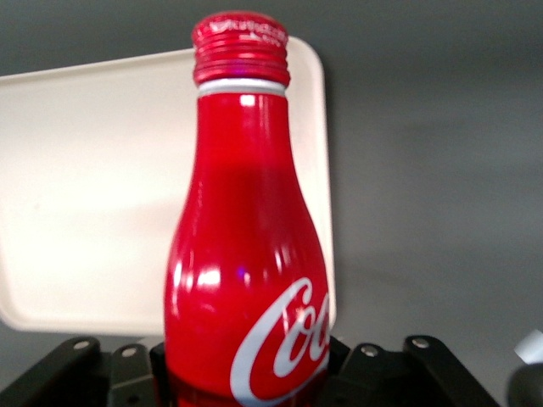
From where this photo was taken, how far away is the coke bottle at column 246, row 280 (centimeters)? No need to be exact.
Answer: approximately 9 centimeters
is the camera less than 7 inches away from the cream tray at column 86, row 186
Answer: nope
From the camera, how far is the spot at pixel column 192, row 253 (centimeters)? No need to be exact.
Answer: approximately 10 centimeters
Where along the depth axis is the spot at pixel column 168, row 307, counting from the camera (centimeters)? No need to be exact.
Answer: approximately 10 centimeters
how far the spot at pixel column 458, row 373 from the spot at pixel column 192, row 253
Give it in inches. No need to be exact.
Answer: approximately 3 inches
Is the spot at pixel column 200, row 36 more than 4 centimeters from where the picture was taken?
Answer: yep
